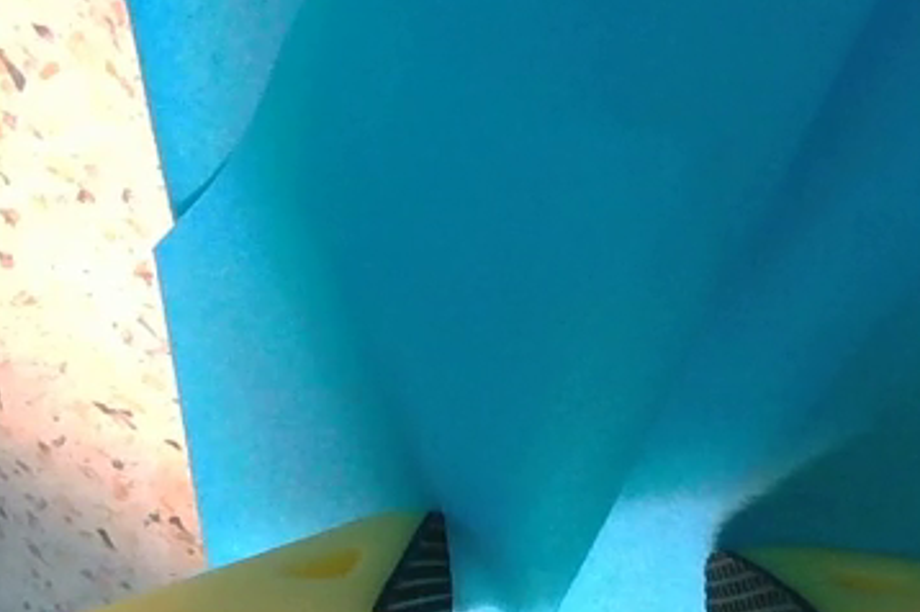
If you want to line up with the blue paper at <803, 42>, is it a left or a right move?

From what I can see, right.

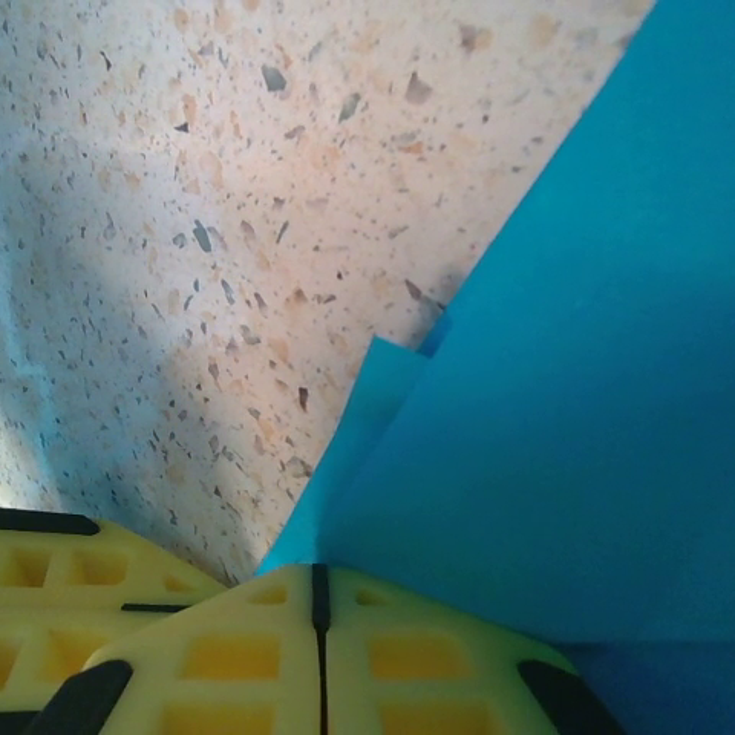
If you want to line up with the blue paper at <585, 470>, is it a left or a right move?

From what I can see, right.

